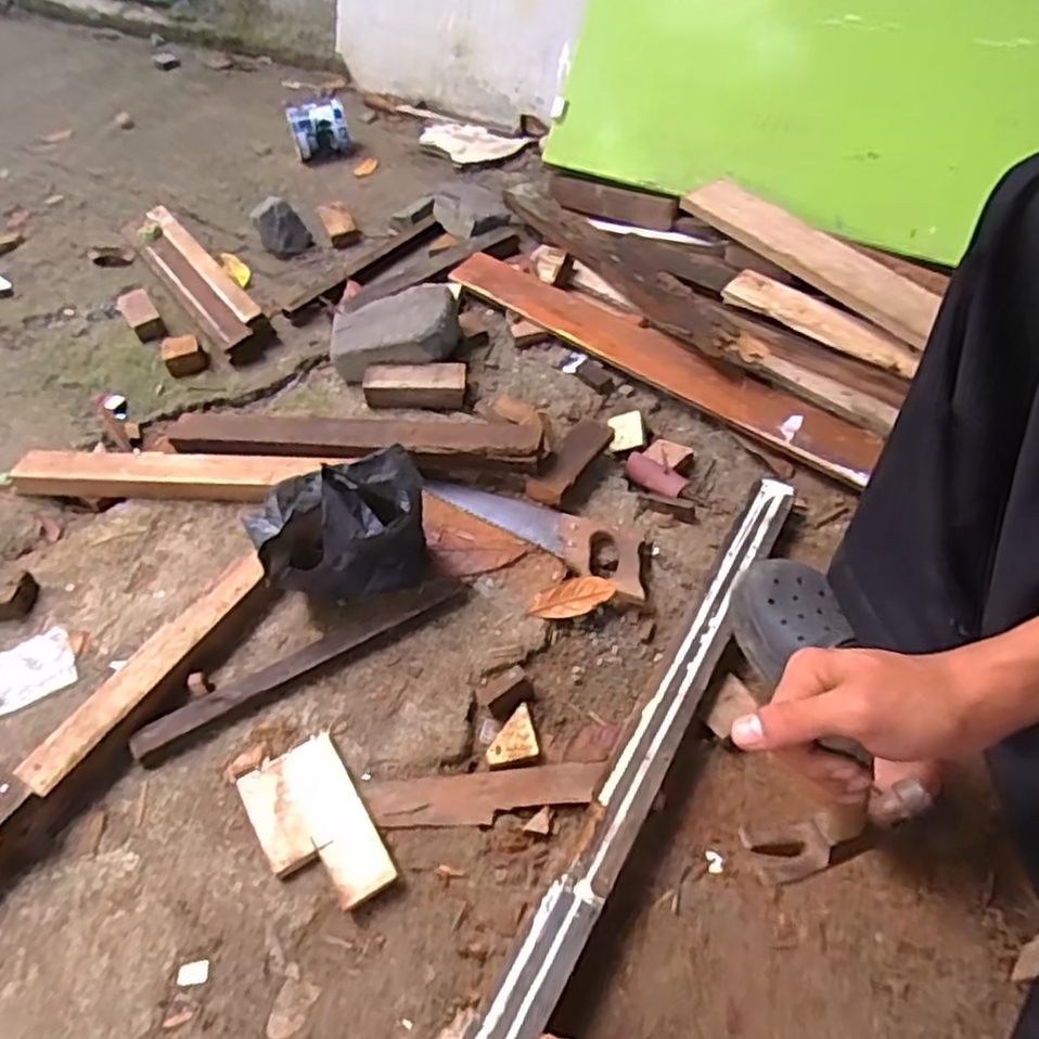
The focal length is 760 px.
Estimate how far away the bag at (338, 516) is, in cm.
90.3
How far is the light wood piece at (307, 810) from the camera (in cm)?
75.9
